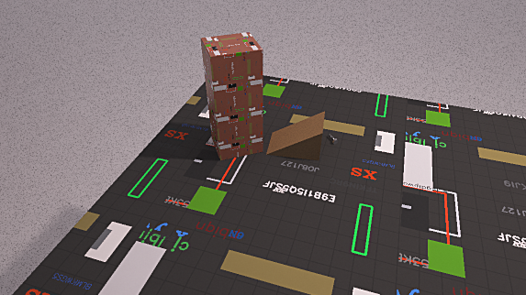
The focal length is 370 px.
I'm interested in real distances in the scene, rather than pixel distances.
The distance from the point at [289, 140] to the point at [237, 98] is 13 centimetres.
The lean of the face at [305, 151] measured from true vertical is 0 degrees.
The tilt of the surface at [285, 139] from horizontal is 33 degrees.
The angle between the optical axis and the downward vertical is 51 degrees.
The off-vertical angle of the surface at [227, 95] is 0 degrees.
